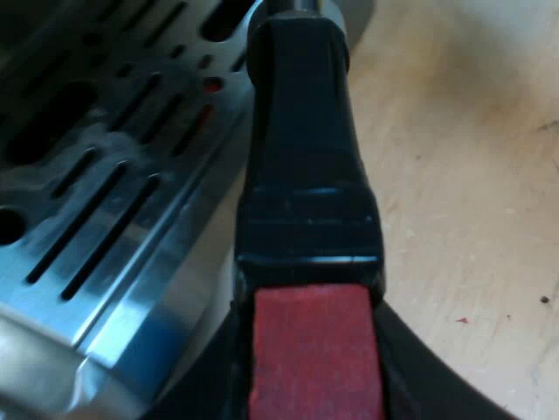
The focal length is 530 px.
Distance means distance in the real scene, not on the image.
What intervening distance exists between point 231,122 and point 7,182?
0.324 ft

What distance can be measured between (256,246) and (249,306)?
1.0 centimetres

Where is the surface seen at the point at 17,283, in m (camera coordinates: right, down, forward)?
(-0.099, 0.022, 0.198)

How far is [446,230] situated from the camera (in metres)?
0.292

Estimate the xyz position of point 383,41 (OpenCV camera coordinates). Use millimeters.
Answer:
(68, -127, 373)

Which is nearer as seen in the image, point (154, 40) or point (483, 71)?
point (154, 40)

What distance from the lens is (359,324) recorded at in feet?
0.284

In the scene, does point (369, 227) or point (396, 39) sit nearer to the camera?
point (369, 227)

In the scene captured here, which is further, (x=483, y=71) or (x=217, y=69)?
(x=483, y=71)

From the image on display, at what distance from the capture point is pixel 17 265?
20.2 cm

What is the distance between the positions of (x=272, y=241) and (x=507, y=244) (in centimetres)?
23.4

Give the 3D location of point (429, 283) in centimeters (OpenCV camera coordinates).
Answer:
(7.4, 3.1, 27.4)

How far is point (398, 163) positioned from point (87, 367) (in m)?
0.206

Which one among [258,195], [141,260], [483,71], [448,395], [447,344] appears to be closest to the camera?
[448,395]

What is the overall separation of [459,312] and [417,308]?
21 millimetres

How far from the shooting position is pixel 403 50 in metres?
0.370

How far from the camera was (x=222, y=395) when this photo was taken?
0.083 metres

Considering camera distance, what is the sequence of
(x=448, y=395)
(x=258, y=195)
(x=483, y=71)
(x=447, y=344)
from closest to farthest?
(x=448, y=395)
(x=258, y=195)
(x=447, y=344)
(x=483, y=71)

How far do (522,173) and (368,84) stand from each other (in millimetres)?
111

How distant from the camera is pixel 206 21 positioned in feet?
0.934

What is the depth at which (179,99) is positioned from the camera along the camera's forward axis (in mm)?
254

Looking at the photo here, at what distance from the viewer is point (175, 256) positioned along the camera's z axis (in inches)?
8.40

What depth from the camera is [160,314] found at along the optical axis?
0.209 m
